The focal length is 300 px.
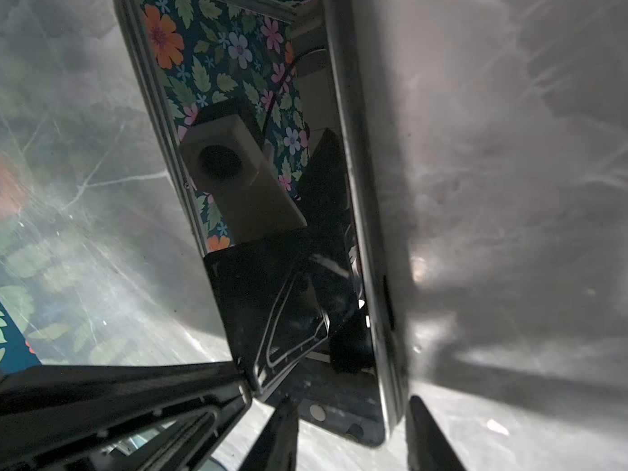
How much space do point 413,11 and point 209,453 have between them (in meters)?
0.155

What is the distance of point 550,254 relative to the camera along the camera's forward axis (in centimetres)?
6.3

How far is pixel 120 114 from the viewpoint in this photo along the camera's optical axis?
0.448 ft

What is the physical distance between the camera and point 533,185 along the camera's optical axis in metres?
0.060

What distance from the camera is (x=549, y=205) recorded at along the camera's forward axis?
0.196 feet

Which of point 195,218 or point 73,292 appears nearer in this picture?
point 195,218

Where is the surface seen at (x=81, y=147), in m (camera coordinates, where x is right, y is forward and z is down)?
(-0.116, 0.168, -0.042)

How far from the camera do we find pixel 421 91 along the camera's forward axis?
0.217 feet

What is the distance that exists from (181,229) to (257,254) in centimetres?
5.8

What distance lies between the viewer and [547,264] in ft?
0.210

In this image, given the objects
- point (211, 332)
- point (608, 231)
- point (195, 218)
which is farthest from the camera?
point (211, 332)

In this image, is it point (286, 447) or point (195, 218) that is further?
point (195, 218)

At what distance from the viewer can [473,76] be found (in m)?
0.059

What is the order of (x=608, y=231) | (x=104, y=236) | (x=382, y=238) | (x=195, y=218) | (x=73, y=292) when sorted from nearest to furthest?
1. (x=608, y=231)
2. (x=382, y=238)
3. (x=195, y=218)
4. (x=104, y=236)
5. (x=73, y=292)

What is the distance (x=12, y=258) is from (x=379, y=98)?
42.8cm

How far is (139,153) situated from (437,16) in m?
0.128

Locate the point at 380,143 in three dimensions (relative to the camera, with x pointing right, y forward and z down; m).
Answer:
(0.017, 0.076, -0.022)

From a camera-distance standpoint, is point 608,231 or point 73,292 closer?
point 608,231

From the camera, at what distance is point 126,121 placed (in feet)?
0.447

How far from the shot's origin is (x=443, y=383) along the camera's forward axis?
0.308ft

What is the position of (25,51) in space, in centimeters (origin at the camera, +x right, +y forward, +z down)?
(-13.5, 16.1, -8.1)

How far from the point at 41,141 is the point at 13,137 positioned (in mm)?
39

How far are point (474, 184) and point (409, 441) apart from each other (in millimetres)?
67
